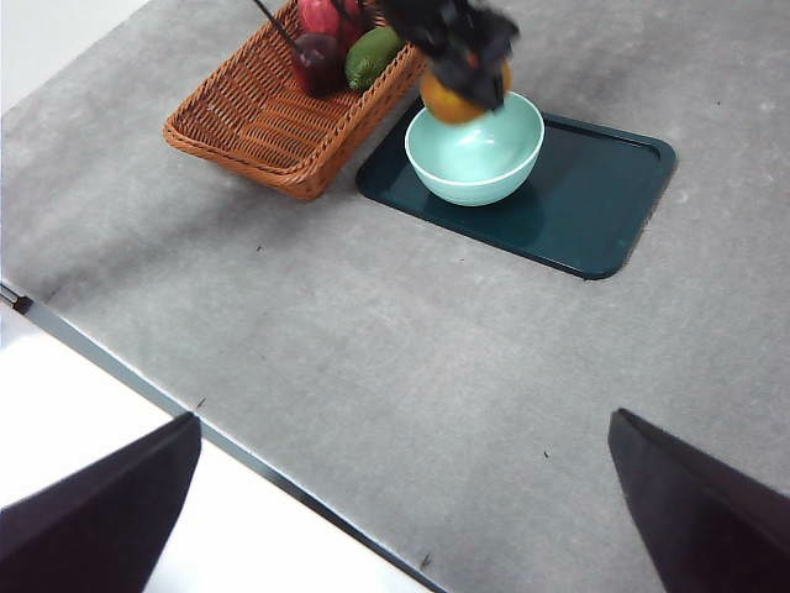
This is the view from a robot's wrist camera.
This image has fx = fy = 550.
Please report the distance between the fingertips and the bowl at (x=475, y=156). Roughly is fine.

~45 centimetres

